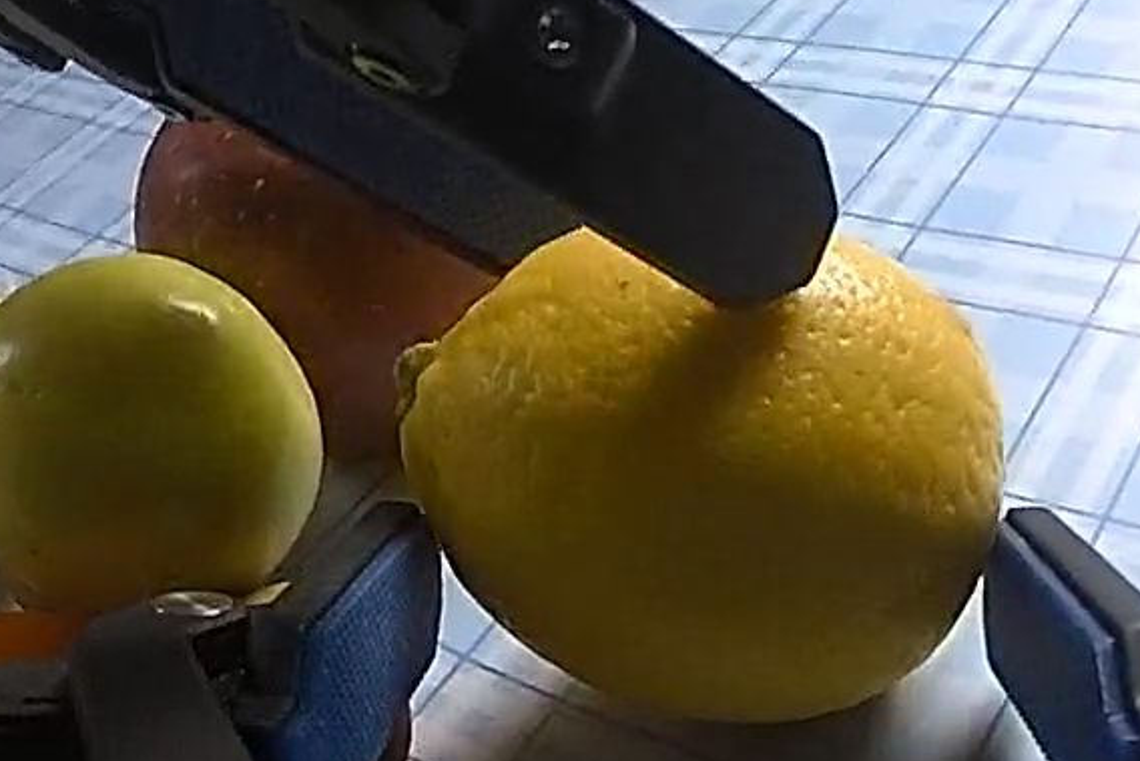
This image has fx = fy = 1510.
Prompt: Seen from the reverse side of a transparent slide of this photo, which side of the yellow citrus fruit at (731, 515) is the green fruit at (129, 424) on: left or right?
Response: Right.

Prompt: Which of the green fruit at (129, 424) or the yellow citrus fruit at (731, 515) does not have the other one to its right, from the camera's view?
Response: The yellow citrus fruit.

